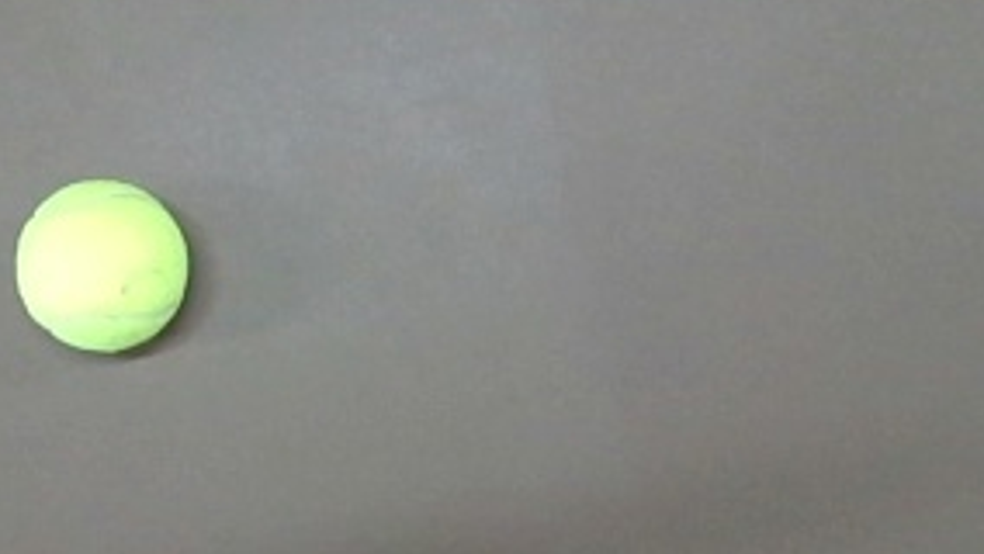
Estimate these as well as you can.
Planning a pinch grasp: is the yellow-green tennis ball at (105,264) narrower than the 30 millimetres finger gap? -> no
How far is the yellow-green tennis ball at (105,264) from me, looking through this camera? Roughly is fine. Don't use digits. -> five hundred fifty-one millimetres
